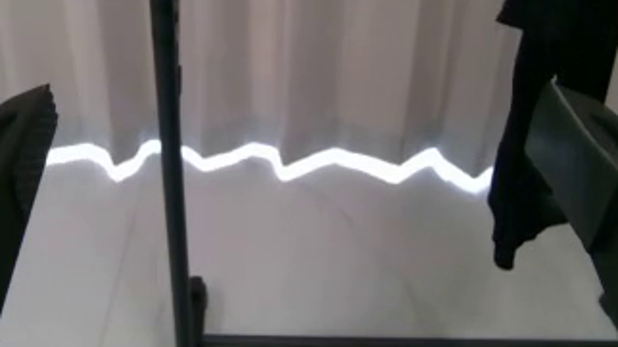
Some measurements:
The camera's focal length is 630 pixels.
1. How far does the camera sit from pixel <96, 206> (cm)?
I'd say 121.0 centimetres.
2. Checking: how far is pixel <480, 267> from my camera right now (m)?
Estimated at 1.195 metres.
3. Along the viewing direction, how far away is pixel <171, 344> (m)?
1.006 metres from the camera.
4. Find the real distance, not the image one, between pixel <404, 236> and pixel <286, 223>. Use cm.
22.5 centimetres
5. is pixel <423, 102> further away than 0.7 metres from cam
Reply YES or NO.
YES
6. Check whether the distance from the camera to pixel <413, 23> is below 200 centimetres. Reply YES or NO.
YES
